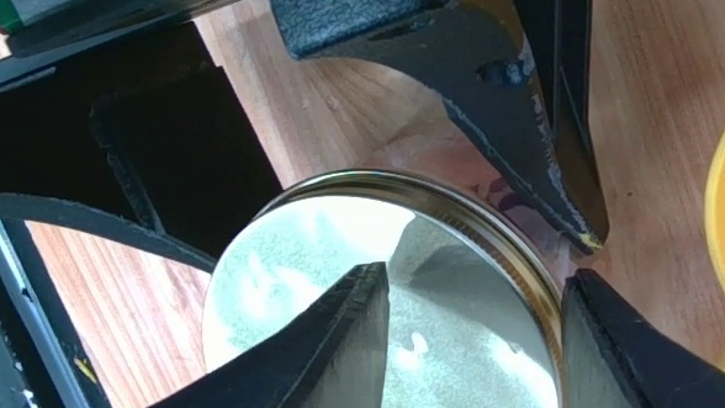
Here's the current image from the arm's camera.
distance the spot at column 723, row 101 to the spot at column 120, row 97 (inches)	5.4
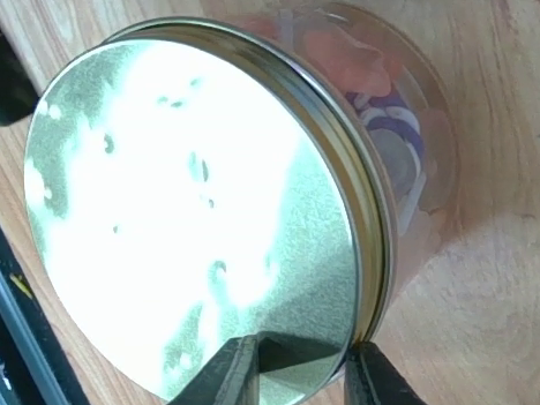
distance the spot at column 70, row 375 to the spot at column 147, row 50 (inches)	8.6
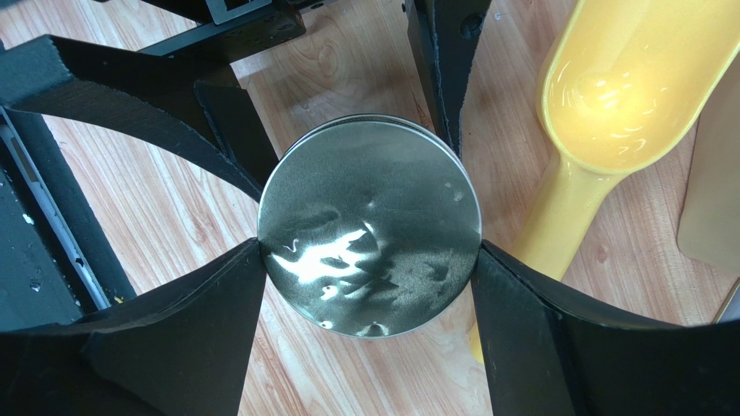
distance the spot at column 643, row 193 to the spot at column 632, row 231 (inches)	0.8
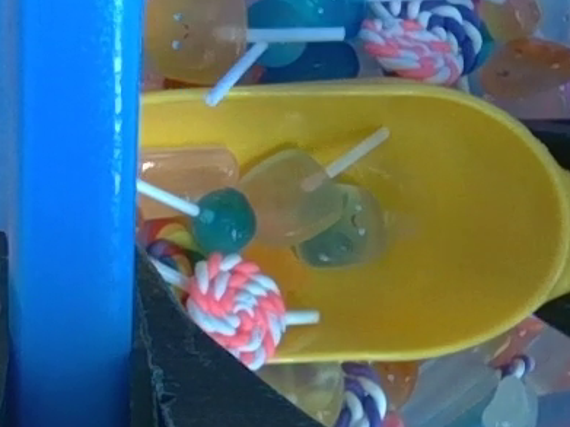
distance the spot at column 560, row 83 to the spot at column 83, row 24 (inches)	6.9
